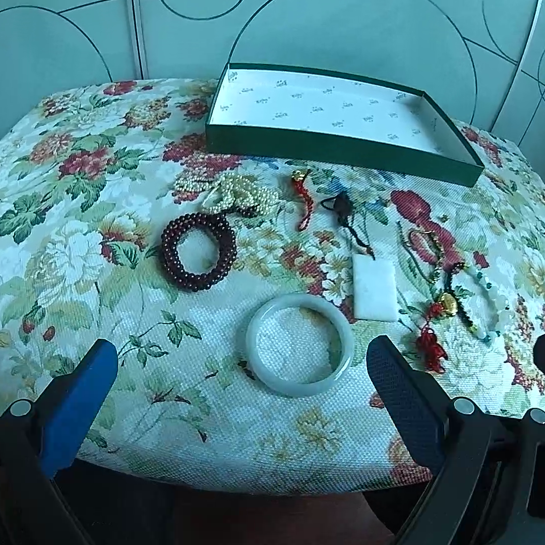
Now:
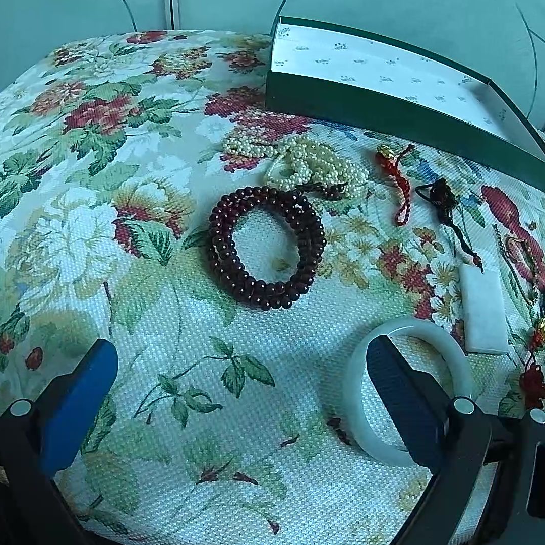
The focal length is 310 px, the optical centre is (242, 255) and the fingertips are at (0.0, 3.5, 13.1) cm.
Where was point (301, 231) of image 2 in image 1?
[222, 240]
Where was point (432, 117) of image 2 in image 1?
[344, 143]
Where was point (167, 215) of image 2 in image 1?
[135, 237]
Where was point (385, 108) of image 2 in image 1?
[303, 141]
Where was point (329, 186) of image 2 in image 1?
[246, 208]
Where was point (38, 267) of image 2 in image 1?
[49, 276]
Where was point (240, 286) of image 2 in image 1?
[179, 277]
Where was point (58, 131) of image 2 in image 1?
[54, 178]
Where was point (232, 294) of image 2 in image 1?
[175, 283]
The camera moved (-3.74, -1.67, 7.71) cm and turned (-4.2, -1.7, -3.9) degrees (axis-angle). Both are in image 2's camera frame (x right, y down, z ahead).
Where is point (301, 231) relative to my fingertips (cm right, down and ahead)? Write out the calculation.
Same point in image 1: (222, 240)
Lens distortion: small
Without the rotation = (222, 240) rotated by (4.2, 1.7, 3.9) degrees = (233, 216)
Disparity in x = 233 - 301 = -68 px
Pixels from centre = 233 - 242 = -9 px
Depth = (focal length * move right - pixels from centre * move ahead) / disparity = (310 * (-3.74) - (-9) * 7.71) / (-68) = (-1159.4 - (-69.39)) / (-68) = -1090.01 / (-68) = 16.0 cm
Right of the camera = (x - centre x) * depth / focal length = (301 - 242) * 16.0 / 310 = 3.0 cm
Down from the camera = (y - centre y) * depth / focal length = (231 - 255) * 16.0 / 310 = -1.2 cm
From the fingertips = (right, down, depth) - fingertips = (3.0, -1.2, 16.0) - (0.0, 3.5, 13.1) = (3.0, -4.7, 2.9) cm
Would closing now pinch that exact spot? no
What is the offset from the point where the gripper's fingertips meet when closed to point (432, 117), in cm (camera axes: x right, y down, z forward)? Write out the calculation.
Same point in image 1: (344, 143)
Lens distortion: too large to triangulate
Estimated depth ~ 19.6 cm
Right of the camera ~ 15.2 cm
Down from the camera ~ -11.0 cm
From the fingertips = (right, down, depth) - fingertips = (15.2, -11.0, 19.6) - (0.0, 3.5, 13.1) = (15.2, -14.5, 6.5) cm
Would closing now pinch that exact spot? no
